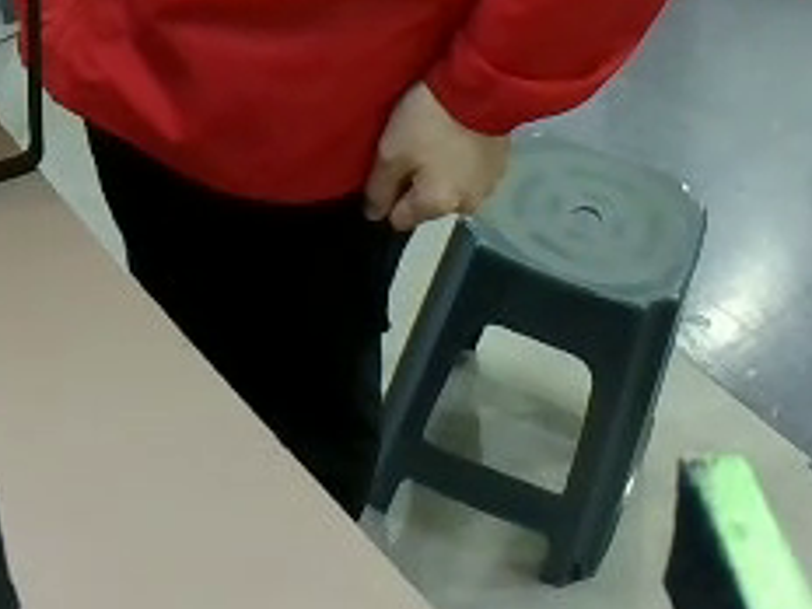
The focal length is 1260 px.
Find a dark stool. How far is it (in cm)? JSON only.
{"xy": [579, 257], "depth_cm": 127.6}
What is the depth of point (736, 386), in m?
1.719
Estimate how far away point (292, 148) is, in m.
0.747
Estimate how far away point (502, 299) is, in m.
1.279
